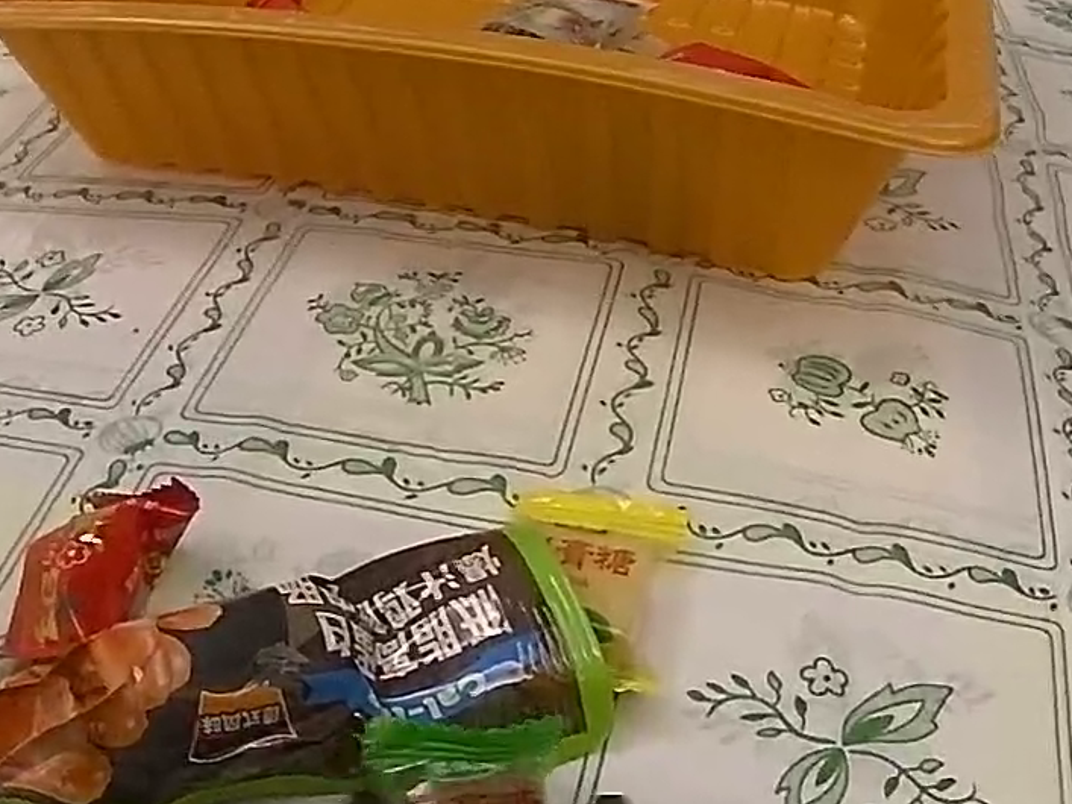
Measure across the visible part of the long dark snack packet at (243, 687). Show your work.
Physical size ≈ 3.0 cm
Endpoints: (226, 604), (266, 796)
Apparent size = √((266 − 226)² + (796 − 604)²) = 196 px
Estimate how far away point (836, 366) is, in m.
0.240
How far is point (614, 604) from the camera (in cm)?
18.7
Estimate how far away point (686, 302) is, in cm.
25.3
